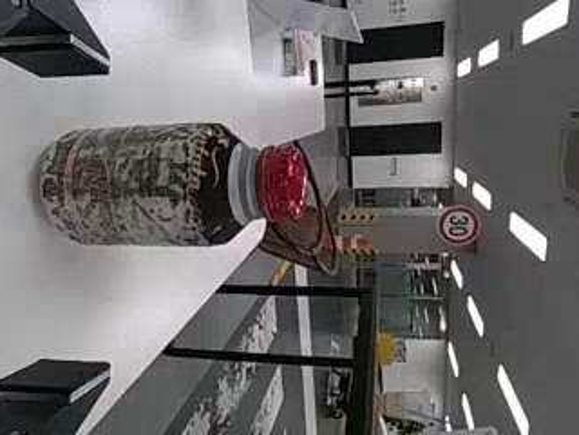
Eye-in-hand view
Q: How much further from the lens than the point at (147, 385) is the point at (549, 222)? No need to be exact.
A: 2.4 metres
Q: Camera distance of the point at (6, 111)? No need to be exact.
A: 0.2 metres
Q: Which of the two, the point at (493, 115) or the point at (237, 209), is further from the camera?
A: The point at (493, 115)
